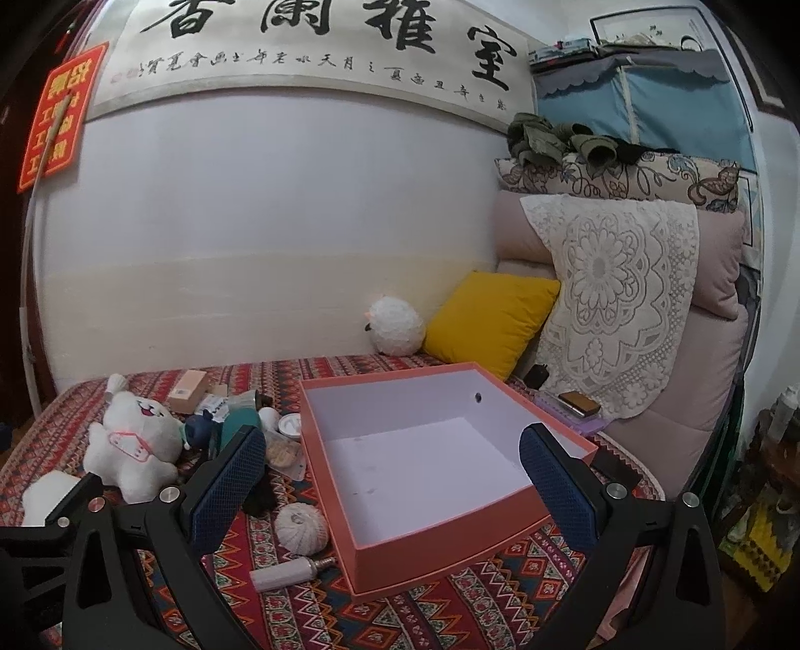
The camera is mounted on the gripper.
Question: Suppose scene points in front of the lens get negative z values. Which object's z is the maximum of the two, the small white bottle at (287, 572) or the round white plush at (394, 325)?
A) the round white plush
B) the small white bottle
Answer: B)

Question: If the round white plush at (394, 325) and the small white bottle at (287, 572) swapped places, would the round white plush at (394, 325) end up closer to the camera than it is now?
A) yes
B) no
Answer: A)

